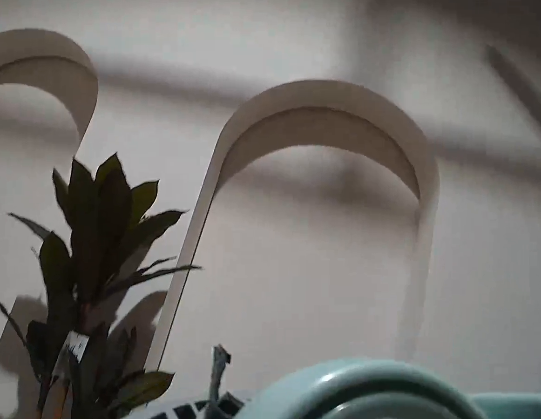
distance from pixel (347,206) to pixel (132,341) (metres) ... 0.94
excess range of pixel (33,34) relative to pixel (251,381) (metres) ... 0.36
distance from camera to pixel (132,341) (metres) ... 1.31
sensor-to-pixel (347,206) distance (metres) ... 1.76
range to pixel (182,131) (metres) ... 1.65
pixel (65,148) z distance from camera (metres) ... 1.79
sensor-to-pixel (73,79) distance (metres) ... 1.92
